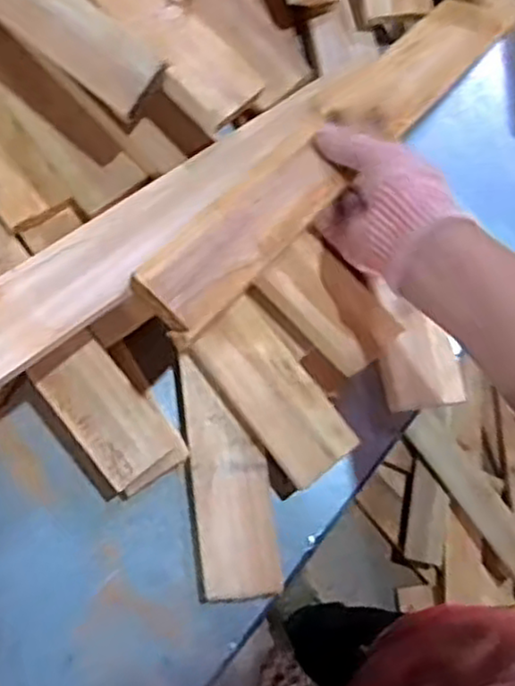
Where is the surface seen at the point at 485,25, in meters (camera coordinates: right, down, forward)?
(0.213, -0.303, 0.686)

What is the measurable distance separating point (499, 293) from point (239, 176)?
20.4 cm

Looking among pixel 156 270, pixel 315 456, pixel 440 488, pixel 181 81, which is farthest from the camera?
pixel 440 488

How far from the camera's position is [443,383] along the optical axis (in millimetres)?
615

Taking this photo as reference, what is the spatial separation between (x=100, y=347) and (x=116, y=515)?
0.451 ft

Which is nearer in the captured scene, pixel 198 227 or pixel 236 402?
pixel 198 227

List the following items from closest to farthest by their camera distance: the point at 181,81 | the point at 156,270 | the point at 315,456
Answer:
the point at 156,270 < the point at 181,81 < the point at 315,456

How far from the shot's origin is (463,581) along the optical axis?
1342 mm

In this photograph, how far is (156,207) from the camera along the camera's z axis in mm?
510

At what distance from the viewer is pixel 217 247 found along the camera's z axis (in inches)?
19.07

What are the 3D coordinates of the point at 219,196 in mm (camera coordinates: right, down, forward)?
(-30, -110, 517)

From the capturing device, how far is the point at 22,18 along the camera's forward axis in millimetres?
510

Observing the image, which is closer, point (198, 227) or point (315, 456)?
point (198, 227)

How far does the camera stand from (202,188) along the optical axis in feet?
1.718

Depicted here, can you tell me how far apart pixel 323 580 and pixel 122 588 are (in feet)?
2.738

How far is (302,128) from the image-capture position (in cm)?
57.3

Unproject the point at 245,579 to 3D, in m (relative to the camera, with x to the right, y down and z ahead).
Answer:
(-0.012, 0.179, 0.558)

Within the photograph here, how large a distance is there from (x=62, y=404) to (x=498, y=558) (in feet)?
3.332

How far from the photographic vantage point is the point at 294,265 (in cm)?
57.0

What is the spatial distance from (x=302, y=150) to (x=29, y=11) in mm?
238

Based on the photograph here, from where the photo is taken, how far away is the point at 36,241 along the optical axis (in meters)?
0.567

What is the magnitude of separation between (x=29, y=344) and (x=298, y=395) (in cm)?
22.3

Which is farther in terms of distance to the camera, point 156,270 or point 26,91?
point 26,91
